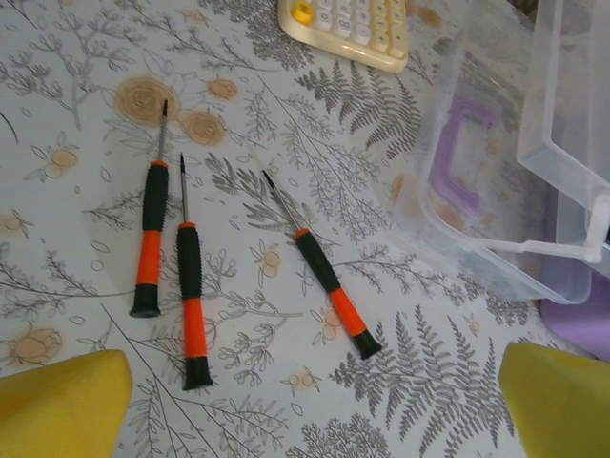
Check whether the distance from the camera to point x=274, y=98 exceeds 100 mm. Yes
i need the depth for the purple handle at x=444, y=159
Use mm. 341 mm
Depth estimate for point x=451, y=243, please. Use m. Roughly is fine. 0.27 m
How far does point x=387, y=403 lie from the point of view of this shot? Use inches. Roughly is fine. 10 in
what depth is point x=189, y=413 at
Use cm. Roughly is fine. 20 cm
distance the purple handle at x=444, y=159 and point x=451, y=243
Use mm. 108 mm
